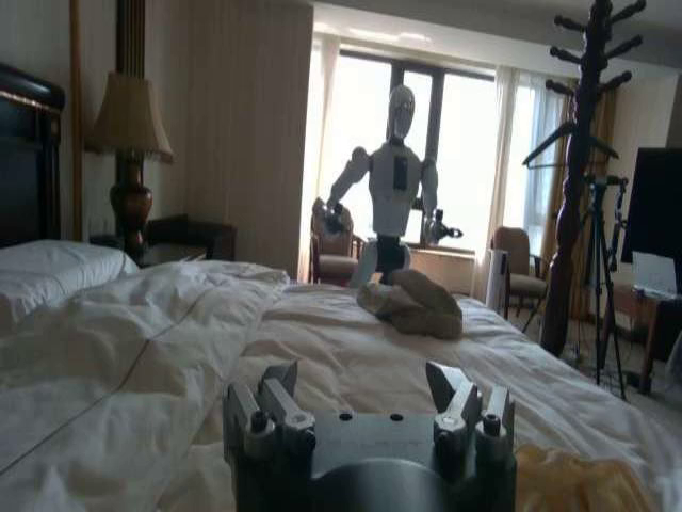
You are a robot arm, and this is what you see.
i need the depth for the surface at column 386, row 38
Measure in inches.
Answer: around 166.3 inches
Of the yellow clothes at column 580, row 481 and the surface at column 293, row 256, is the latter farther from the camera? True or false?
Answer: true
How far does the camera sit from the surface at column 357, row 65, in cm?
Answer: around 457.8 centimeters
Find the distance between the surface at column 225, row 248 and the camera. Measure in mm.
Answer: around 3045 millimeters
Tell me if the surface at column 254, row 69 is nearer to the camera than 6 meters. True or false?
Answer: true
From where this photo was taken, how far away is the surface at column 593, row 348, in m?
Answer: around 3.518 meters
